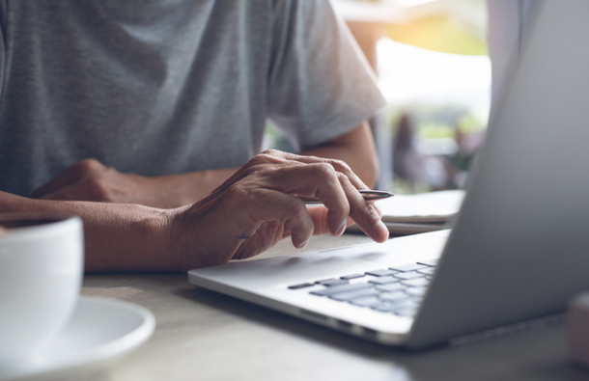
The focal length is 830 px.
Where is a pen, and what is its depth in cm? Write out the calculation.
Location: (364, 194)
Edges: (302, 200), (394, 195)
Apparent size = √((394 - 302)² + (200 - 195)²) = 92 px
Actual size ≈ 8.2 cm
Distance from the camera = focal length × actual size / apparent size = 830 × 8.2 / 92 = 74.0 cm
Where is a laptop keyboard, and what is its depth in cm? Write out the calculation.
Location: (378, 288)
Edges: (291, 288), (428, 283)
Apparent size = √((428 - 291)² + (288 - 283)²) = 137 px
Actual size ≈ 9.6 cm
Distance from the camera = focal length × actual size / apparent size = 830 × 9.6 / 137 = 58.2 cm
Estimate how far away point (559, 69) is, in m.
0.480
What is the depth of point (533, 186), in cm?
49.5
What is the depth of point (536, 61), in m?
0.471
